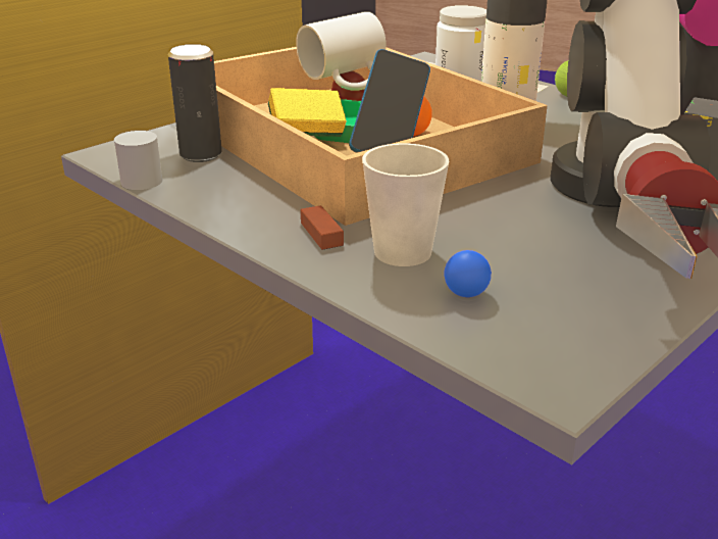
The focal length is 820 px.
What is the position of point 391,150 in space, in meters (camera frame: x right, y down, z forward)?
(0.032, -0.117, 0.807)

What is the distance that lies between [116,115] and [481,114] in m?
0.717

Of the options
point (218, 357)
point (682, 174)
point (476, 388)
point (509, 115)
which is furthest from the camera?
point (218, 357)

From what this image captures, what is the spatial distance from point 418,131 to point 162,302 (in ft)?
2.721

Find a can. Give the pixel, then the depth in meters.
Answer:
[195, 102], 0.984 meters

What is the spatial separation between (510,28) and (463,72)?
0.435 feet

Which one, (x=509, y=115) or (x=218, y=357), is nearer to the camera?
(x=509, y=115)

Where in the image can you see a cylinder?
(138,159)

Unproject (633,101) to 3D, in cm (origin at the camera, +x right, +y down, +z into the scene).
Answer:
(27.8, -17.0, 82.3)

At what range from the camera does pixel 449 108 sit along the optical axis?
112.7 cm

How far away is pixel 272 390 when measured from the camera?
1.991m

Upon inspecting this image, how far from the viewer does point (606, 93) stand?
0.857 meters

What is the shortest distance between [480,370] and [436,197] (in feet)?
0.614

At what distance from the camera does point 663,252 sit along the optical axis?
628 millimetres

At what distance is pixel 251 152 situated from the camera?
100.7 centimetres

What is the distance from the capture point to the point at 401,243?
0.783 meters

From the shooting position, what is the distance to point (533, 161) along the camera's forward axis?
3.340 ft

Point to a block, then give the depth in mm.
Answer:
[321,227], 833 mm

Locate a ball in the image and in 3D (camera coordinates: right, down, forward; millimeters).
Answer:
[467, 274], at (96, 4, 723)

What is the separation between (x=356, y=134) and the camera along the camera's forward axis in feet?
3.300

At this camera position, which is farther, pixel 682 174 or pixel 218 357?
pixel 218 357
